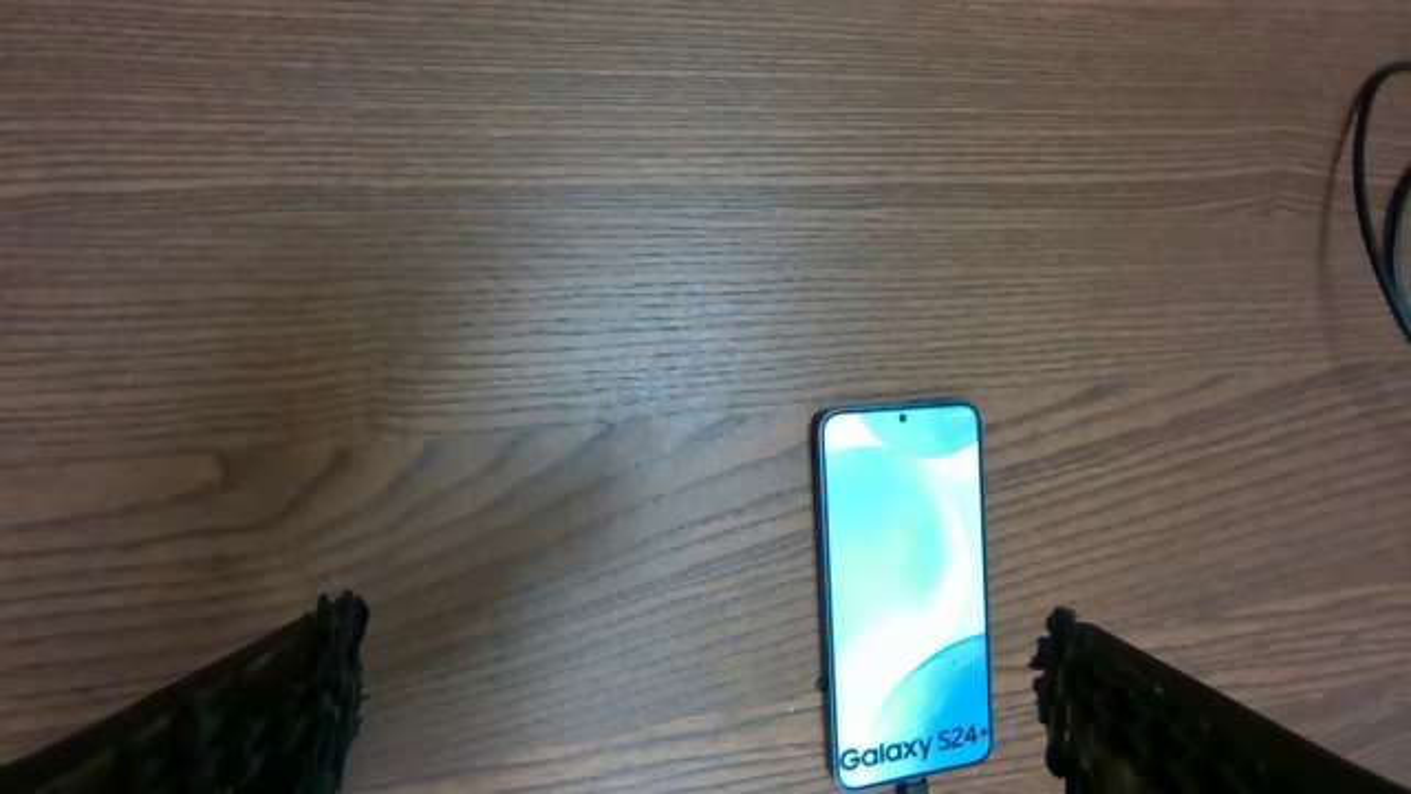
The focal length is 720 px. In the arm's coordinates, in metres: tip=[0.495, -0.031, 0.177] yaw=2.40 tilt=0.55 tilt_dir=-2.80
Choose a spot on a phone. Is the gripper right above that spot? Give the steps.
Phone: pixel (898, 470)
Where the gripper would land: (572, 496)
Gap right in the image ~ 0.132 m
Gap up in the image ~ 0.008 m
Image right, in the arm's axes = (cos(yaw), sin(yaw)) = (cos(2.40), sin(2.40)) = (-0.737, 0.675)
Image up, in the arm's axes = (-sin(yaw), cos(yaw)) = (-0.675, -0.737)
Move = gap right * image right + gap up * image up = 0.132 * (-0.737, 0.675) + 0.008 * (-0.675, -0.737) = (-0.103, 0.083) m
New position = tip + move = (0.495, -0.031) + (-0.103, 0.083) = (0.392, 0.052) m
Distance to move = sqrt((-0.103)**2 + 0.083**2) = 0.132 m
Lined up (within 0.02 m)? 0.132 >= 0.02, so no
